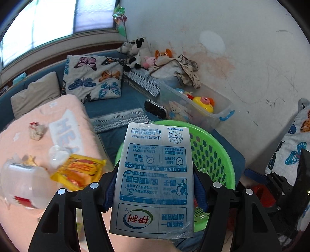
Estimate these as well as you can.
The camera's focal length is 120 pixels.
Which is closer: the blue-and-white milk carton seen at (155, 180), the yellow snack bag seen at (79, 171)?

blue-and-white milk carton

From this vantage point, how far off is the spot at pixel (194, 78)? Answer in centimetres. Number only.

72.4

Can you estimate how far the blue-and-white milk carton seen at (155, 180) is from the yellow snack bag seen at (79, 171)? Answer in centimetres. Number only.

15.4

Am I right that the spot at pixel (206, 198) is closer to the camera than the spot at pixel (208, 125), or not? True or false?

true

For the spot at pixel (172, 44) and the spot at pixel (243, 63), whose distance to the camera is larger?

spot at pixel (172, 44)

